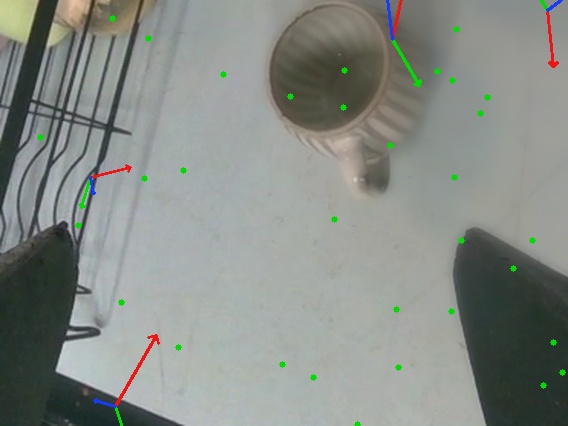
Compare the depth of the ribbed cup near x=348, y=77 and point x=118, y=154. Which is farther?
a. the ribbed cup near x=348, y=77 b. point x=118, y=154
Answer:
b
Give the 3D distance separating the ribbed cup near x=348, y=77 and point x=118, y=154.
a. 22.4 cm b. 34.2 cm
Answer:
a
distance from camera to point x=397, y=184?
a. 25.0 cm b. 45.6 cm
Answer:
b
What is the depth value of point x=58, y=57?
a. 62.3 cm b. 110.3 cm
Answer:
a
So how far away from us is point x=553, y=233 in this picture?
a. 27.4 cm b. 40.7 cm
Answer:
b
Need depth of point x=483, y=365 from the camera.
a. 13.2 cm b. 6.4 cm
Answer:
a
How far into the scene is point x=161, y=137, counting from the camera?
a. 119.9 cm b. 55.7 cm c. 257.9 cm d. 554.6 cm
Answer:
b
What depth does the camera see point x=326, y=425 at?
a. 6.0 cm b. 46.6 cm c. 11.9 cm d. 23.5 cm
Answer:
b
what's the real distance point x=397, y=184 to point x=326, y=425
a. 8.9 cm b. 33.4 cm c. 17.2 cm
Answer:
c
